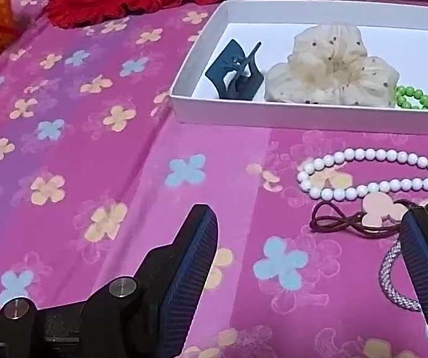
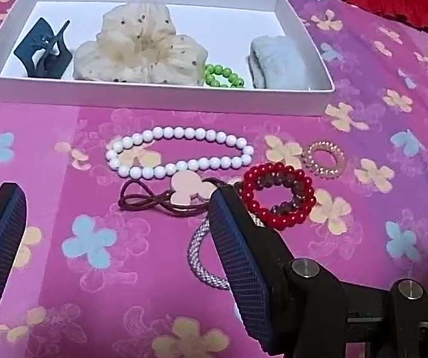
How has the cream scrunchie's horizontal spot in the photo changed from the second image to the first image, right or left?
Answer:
right
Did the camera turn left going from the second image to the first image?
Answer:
yes
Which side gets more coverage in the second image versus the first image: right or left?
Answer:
right
